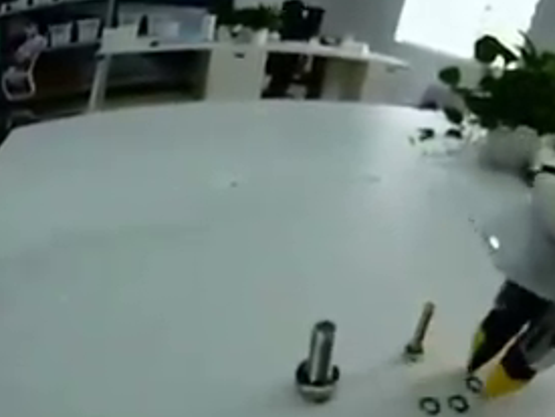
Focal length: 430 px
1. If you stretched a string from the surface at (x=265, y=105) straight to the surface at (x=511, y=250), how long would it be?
40.7 inches
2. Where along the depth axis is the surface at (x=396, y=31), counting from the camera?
175.6 inches
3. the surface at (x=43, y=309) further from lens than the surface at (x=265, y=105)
nope
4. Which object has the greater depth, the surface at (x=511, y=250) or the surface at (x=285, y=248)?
the surface at (x=285, y=248)
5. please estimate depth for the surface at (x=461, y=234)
23.7 inches
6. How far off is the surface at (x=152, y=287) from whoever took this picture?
17.3 inches
